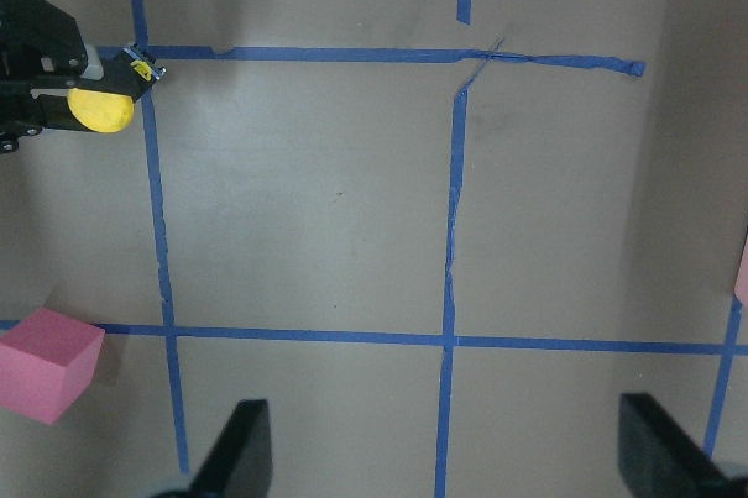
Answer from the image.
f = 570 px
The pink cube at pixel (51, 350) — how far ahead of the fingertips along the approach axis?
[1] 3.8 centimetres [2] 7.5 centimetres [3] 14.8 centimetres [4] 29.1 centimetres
[4]

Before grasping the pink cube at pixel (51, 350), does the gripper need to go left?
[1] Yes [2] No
[1]

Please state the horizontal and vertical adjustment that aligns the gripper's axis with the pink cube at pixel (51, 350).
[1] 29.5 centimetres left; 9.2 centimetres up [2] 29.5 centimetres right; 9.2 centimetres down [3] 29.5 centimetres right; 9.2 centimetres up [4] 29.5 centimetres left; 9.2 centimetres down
[4]

